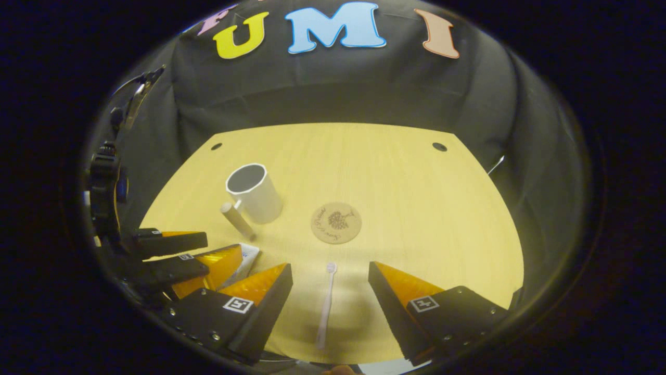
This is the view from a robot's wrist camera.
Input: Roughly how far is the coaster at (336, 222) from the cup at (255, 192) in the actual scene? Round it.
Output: Approx. 16cm.
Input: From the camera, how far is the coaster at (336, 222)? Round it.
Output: Approx. 31cm.
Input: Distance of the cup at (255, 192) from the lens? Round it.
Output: Approx. 25cm.
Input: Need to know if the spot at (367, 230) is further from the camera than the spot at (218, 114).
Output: No.
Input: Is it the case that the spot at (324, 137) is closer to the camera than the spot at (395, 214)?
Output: No.
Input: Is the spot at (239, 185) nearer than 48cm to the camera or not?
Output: Yes.
